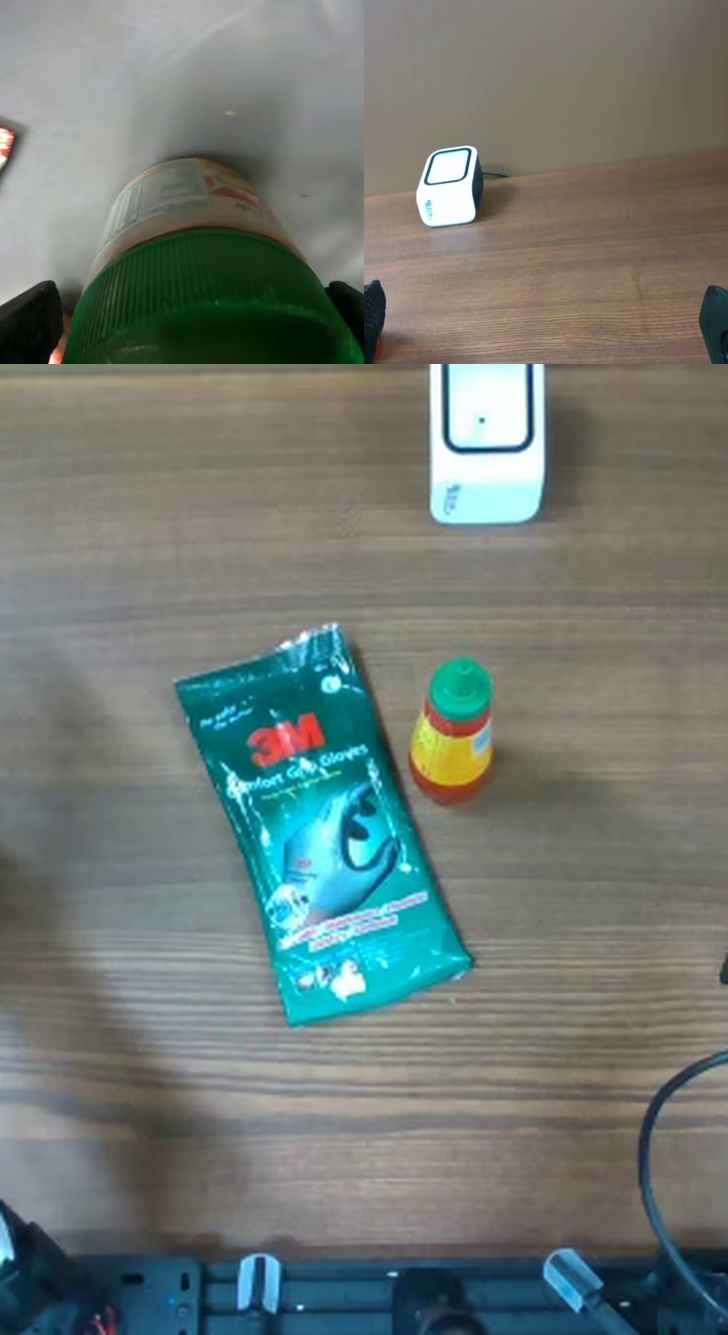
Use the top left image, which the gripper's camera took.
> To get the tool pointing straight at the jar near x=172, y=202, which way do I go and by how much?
left 0.2 inches, up 1.1 inches
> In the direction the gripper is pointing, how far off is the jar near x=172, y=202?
about 0.4 inches
